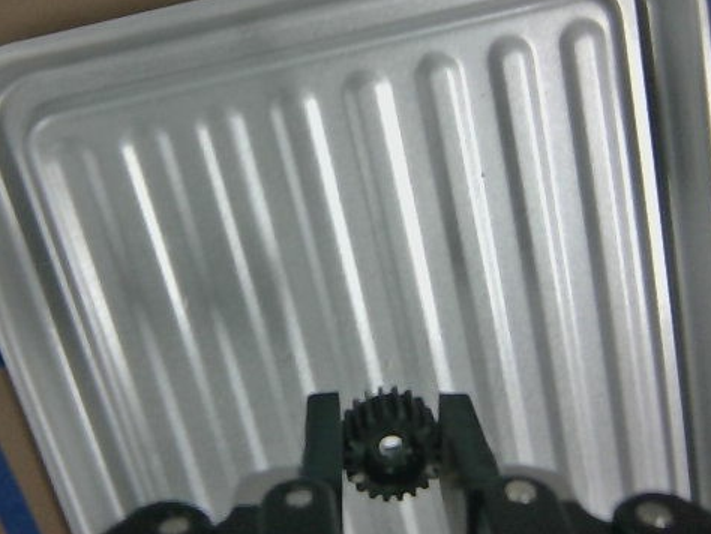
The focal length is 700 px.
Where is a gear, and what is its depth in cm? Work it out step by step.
Pixel: (392, 438)
Opposite edges: (389, 392), (394, 495)
Size in the image = √((394 - 389)² + (495 - 392)²) = 103 px
Real size ≈ 2.2 cm
Depth = focal length · real size / size in the image = 700 · 2.2 / 103 = 15.0 cm
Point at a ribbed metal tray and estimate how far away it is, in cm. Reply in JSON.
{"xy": [426, 171], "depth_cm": 19.6}
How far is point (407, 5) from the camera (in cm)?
18.6
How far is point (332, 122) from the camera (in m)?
0.191
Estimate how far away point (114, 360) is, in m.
0.200
